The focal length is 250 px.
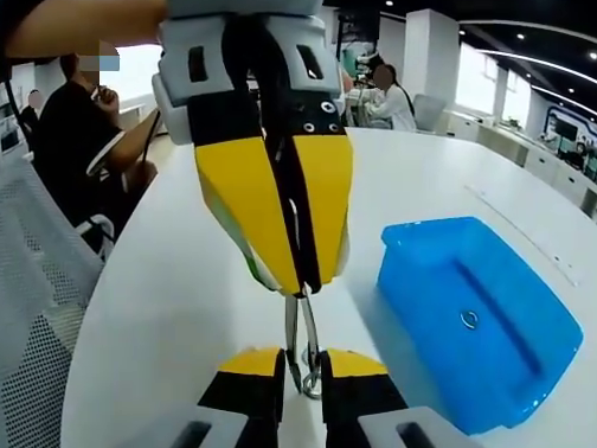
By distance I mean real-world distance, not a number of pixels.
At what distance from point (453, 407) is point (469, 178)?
50.7 centimetres

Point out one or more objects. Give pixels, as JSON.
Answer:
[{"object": "tweezers", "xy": [300, 328]}]

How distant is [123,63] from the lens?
9.650ft

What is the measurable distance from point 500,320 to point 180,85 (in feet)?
0.884

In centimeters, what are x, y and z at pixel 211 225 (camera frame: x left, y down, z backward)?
(9.8, 0.1, -27.2)

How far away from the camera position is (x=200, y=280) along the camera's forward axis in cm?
20.3

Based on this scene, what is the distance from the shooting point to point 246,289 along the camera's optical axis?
0.644 feet

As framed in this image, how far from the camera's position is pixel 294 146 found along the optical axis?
0.075 metres

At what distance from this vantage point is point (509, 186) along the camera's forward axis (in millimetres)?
457

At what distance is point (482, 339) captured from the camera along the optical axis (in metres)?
0.144

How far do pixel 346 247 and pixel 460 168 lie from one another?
1.949 feet

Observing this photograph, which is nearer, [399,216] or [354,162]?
[399,216]

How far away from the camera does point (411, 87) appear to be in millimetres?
3599

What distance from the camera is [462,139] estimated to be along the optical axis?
267.1 centimetres

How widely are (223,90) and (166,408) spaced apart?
0.169m

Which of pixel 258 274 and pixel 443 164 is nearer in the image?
pixel 258 274

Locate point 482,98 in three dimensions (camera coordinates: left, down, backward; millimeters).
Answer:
(-3927, -2780, -3817)

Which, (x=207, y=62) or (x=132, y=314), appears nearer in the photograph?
(x=207, y=62)
